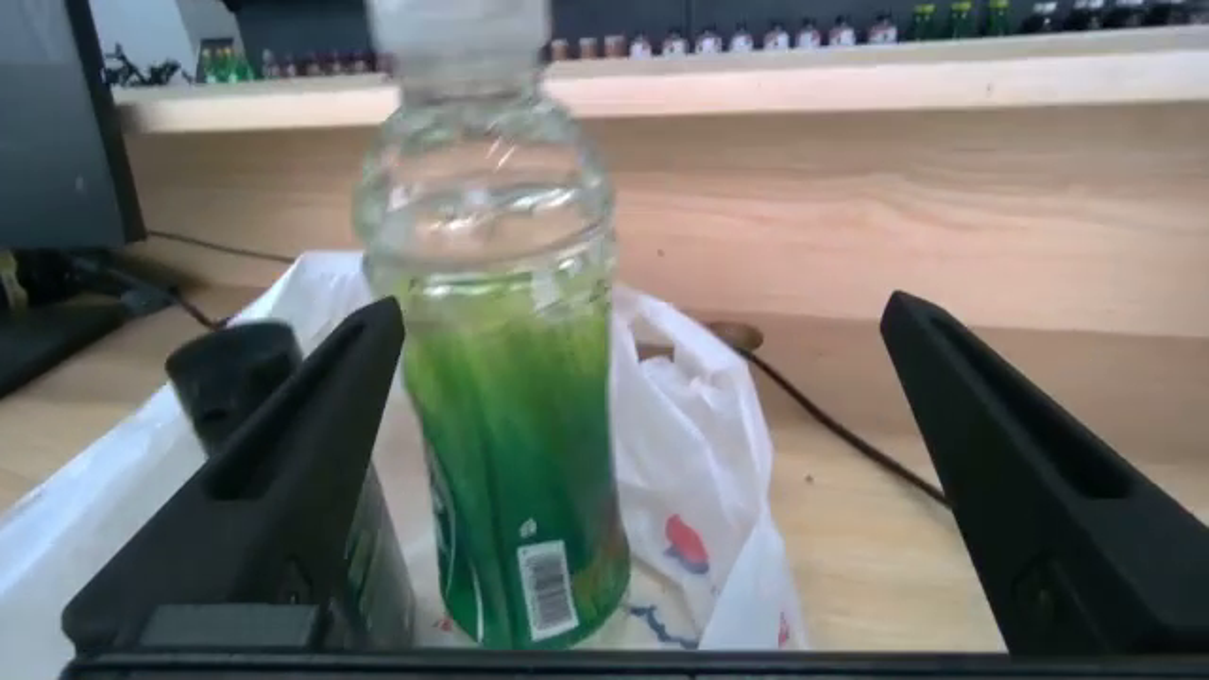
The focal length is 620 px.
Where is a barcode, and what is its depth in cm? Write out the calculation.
Position in the image: (544, 586)
Edge pixels: (525, 594), (571, 585)
Size in pixels = sqrt((571 - 525)**2 + (594 - 585)**2) = 47 px
Physical size ~ 1.6 cm
Distance = focal length * physical size / size in pixels = 620 * 1.6 / 47 = 21.1 cm
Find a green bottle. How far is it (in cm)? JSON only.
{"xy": [495, 378], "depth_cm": 17.2}
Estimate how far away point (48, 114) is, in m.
0.382
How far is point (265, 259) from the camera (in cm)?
57.9
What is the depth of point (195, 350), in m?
0.169
